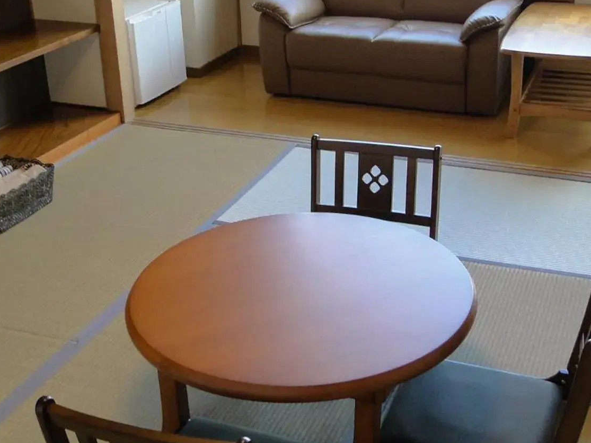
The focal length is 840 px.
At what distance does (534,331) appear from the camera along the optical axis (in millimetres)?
2693

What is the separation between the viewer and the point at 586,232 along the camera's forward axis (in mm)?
3294

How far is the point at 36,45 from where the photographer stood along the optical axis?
4.05 meters

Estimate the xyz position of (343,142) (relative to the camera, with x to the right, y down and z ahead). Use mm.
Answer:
(153, -253, 2654)

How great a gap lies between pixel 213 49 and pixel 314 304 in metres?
3.74

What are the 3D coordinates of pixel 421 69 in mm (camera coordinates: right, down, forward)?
(680, -824, 4460)

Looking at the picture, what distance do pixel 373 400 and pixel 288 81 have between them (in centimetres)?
314

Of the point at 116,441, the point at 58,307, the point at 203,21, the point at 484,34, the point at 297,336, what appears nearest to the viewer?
the point at 116,441

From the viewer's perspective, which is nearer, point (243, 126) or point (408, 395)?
point (408, 395)

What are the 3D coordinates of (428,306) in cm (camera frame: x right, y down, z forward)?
(32, 21, 203)

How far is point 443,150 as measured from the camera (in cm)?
415

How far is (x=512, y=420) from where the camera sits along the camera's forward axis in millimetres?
2115

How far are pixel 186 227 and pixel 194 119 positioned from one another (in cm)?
132

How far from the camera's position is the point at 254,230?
2430 millimetres

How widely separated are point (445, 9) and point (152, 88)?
1778mm

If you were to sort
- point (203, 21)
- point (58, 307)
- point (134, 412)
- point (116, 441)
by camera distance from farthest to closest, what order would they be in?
point (203, 21)
point (58, 307)
point (134, 412)
point (116, 441)

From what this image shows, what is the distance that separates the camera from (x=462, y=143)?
421 centimetres

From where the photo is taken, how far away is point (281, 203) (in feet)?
11.9

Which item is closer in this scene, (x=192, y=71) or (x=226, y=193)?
(x=226, y=193)

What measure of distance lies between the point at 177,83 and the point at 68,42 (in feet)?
3.21

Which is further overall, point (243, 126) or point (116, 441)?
point (243, 126)

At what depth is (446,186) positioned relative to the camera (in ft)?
12.3

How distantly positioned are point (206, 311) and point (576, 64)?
2971mm
